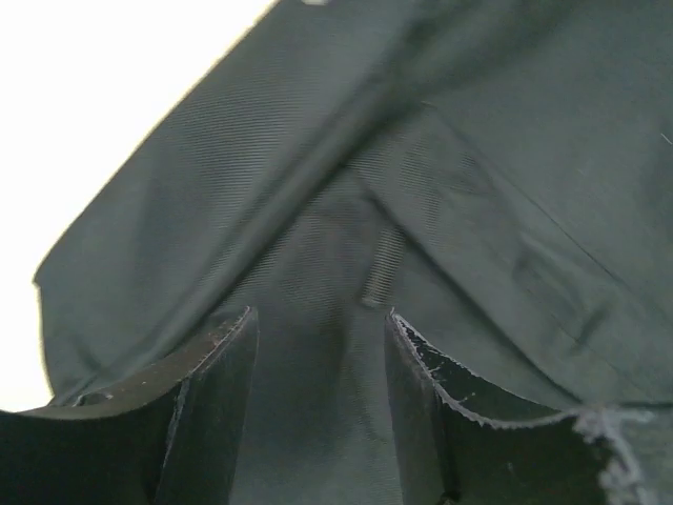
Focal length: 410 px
> Checking: how far is the point at 373,97 from my camera right now?
I'd say 16.9 cm.
> how far is the point at 373,97 from the point at 329,134 in real life
approx 2.4 cm
> Distance of the point at 329,134 from the lens?
Close to 16.8 cm.
> how far away is the point at 527,236 from the camera in this shot
Roughly 18.5 cm.
> Could you estimate how far the point at 490,77 is from the camera?
Around 18.3 cm.
> What's the distance from my viewpoint to the point at 515,214?
The camera is 18.5 cm from the point at 515,214.
> Between the point at 527,236 and the point at 490,77, what's the distance?
About 7.4 cm, straight-line.
> Please report the distance between the lens and the point at 180,42.
Its depth is about 18.9 cm.
